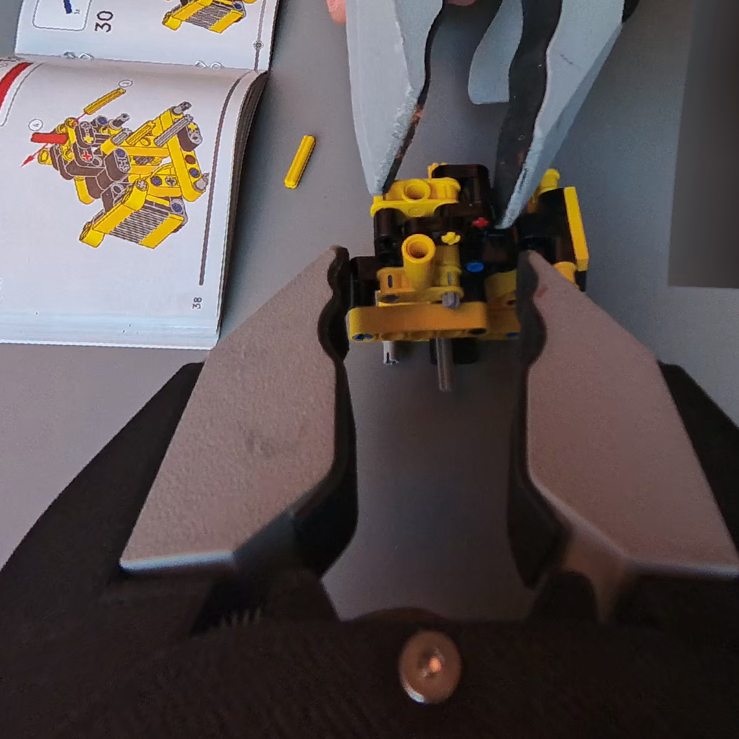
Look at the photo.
**Could you estimate how far point (602,484) is from the camera in cm?**
7.1

**From the camera's point of view, is point (232,46) or point (364,329) farther away?**
point (232,46)

**Could you estimate how much farther point (269,304) is from the camera than point (527,497) in cm?**
3.9

**How far does point (731,308) sit from point (527,497) in cm?**
15.2

**Please report the distance between the lens and point (455,397). [cm]**
16.7

**How much distance separates the camera from point (731,308) in cm?**
17.0

